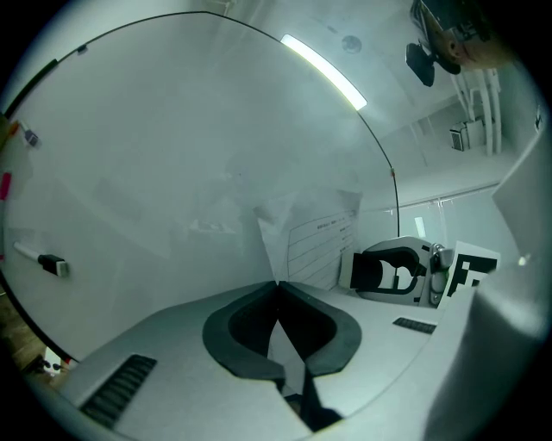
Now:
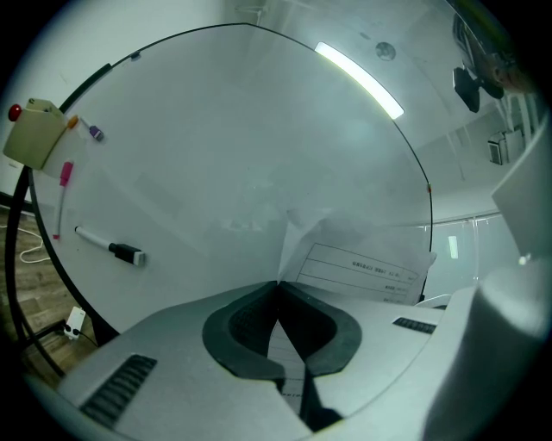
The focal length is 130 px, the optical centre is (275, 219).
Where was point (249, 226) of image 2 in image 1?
[161, 229]
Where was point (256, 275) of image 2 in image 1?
[179, 288]
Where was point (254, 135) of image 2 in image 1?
[173, 118]
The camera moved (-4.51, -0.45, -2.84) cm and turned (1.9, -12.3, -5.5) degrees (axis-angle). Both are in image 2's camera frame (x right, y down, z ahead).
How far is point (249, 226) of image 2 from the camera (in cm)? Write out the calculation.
Same point in image 1: (161, 229)
Lens distortion: too large to triangulate
Depth ≈ 13.0 cm
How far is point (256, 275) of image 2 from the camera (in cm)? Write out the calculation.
Same point in image 1: (179, 288)
Lens distortion: too large to triangulate
Depth ≈ 12.7 cm
